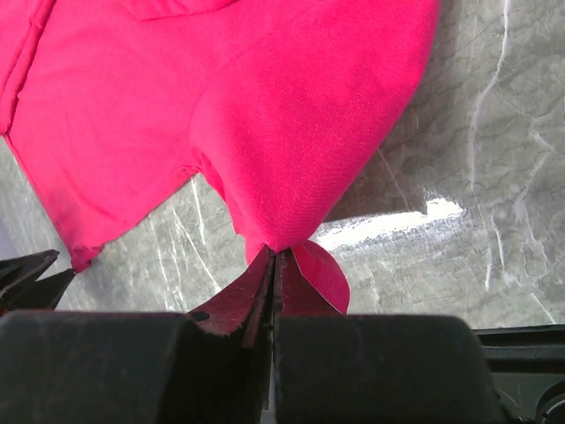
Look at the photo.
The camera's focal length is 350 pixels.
Query: Which lies at a shorter distance from the camera: the surface at <398, 176> or the surface at <28, 274>?
Result: Pretty sure it's the surface at <398, 176>.
Query: At what distance from the camera does the surface at <400, 204> appear, in m?
Result: 0.198 metres or so.
Query: The surface at <99, 111> is how far from the camera, in m?
Result: 0.342 metres, roughly.
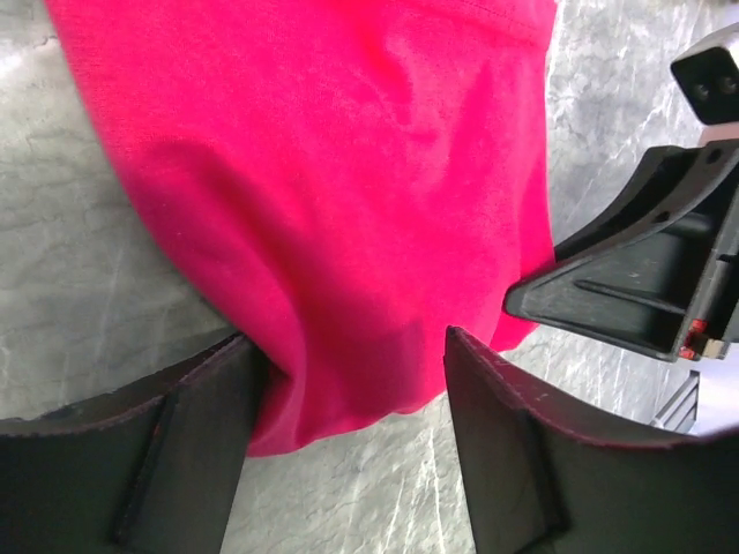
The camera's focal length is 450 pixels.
Query: Which lies at a shorter distance from the camera: the surface at <595, 227> or the surface at <266, 126>?
Result: Pretty sure it's the surface at <266, 126>.
Query: At what distance from the camera does the surface at <646, 164> appear, in m?
Result: 0.241 metres or so.
Query: The surface at <674, 210> is how far from the camera, in m?
Result: 0.194 metres, roughly.
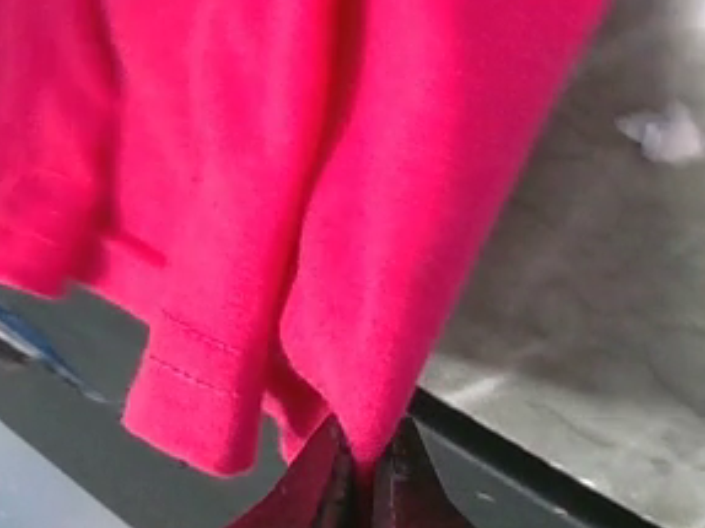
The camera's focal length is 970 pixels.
Query: Which lies at a shorter distance from the camera: the surface at <546, 472> or the surface at <453, 99>?
Result: Pretty sure it's the surface at <453, 99>.
Query: At what distance from the camera does the surface at <119, 131> appear, in m?
Result: 0.201 metres or so.
Query: The surface at <431, 401> is how far from the camera, in m?
Result: 0.204 metres, roughly.
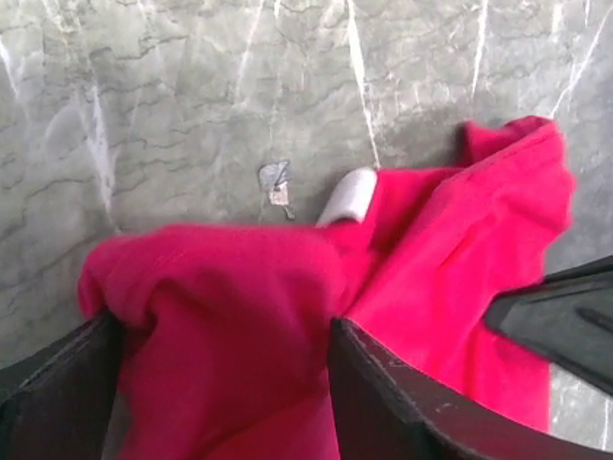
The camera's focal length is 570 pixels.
Query: Which lies at a shorter distance from the camera: the surface at <232, 222> or the surface at <91, 319>?
Result: Pretty sure it's the surface at <91, 319>.
Query: At what distance from the camera does the surface at <498, 454> appear, in m?
Result: 0.065 metres or so.
Query: The surface at <298, 202> is how far from the camera, in m?
Result: 0.190 metres, roughly.
